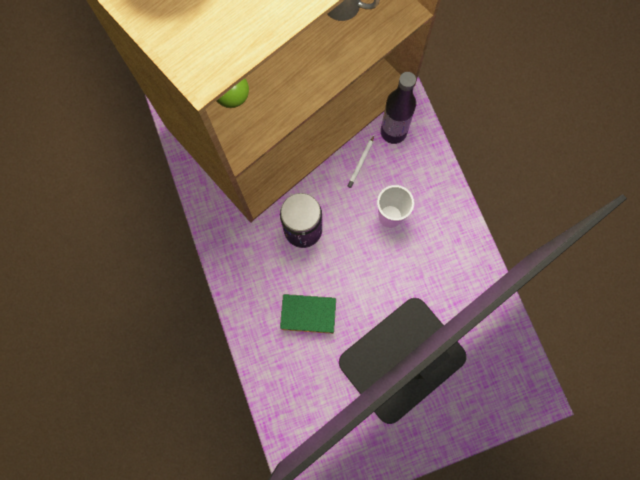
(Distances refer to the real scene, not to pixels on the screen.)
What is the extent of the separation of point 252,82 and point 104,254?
4.237 ft

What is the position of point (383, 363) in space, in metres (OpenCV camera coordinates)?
(0.127, 0.247, 1.183)

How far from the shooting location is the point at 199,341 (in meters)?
2.034

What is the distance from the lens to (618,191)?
2147 mm

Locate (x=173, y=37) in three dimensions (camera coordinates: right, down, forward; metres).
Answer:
(-0.191, -0.264, 0.772)

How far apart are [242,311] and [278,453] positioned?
28.8 cm

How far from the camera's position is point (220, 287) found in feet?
4.046

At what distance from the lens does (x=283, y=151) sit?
1294mm

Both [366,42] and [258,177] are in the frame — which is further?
[258,177]

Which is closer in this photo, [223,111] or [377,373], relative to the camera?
[223,111]

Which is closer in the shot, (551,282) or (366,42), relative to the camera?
(366,42)

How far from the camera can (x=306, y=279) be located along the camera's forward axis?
1.235 meters

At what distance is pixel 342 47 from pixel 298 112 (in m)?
0.148

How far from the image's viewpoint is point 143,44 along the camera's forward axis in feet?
2.523

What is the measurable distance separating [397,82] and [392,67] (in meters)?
0.039

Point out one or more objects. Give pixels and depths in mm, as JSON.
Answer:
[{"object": "bottle", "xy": [399, 110], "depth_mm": 1159}, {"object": "monitor", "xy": [405, 338], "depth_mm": 1194}]

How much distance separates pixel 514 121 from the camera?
2216 millimetres

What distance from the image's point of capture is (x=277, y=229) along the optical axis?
4.140 feet
